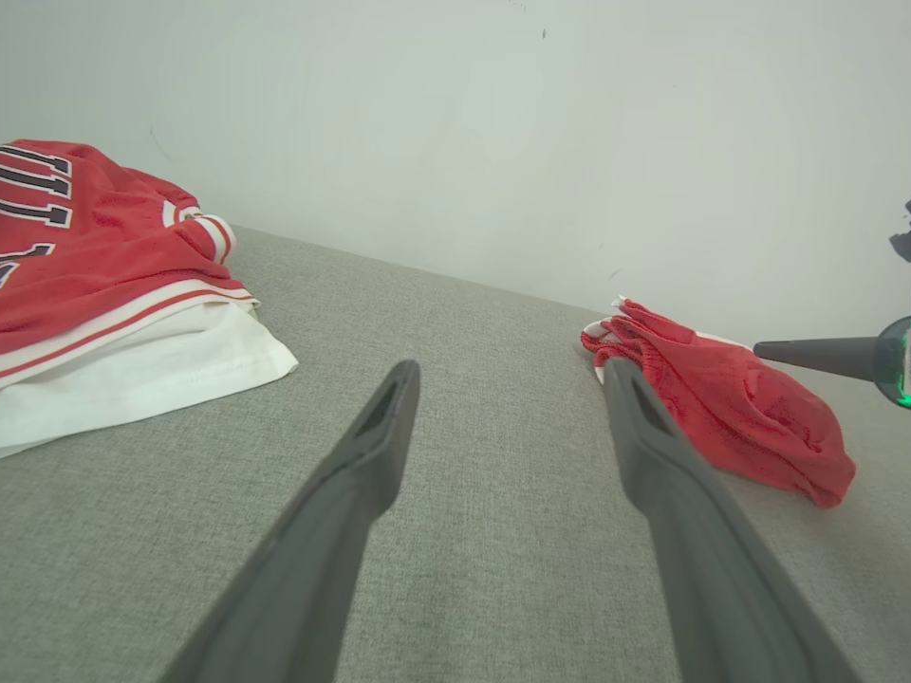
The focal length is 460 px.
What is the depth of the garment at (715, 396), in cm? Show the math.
Actual size ≈ 19.3 cm
Opposite edges: (599, 321), (850, 484)
Size in pixels = sqrt((850 - 599)^2 + (484 - 321)^2) = 299 px
Distance from the camera = focal length * actual size / size in pixels = 460 * 19.3 / 299 = 29.7 cm
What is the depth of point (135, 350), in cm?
22.1
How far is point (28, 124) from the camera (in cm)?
49.7
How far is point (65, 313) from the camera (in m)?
0.21
